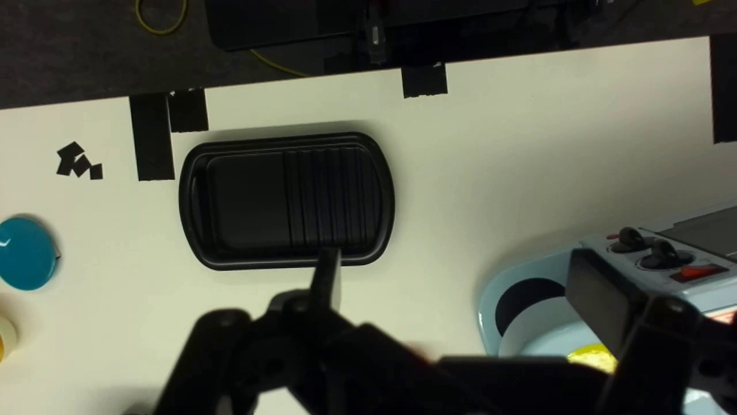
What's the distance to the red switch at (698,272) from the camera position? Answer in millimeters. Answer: 300 mm
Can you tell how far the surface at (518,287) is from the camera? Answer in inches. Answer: 18.4 in
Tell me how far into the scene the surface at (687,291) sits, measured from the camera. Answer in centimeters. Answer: 28.8 cm
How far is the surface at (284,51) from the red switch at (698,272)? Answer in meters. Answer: 1.228 m
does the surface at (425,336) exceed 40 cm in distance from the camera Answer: yes
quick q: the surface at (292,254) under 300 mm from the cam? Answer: no
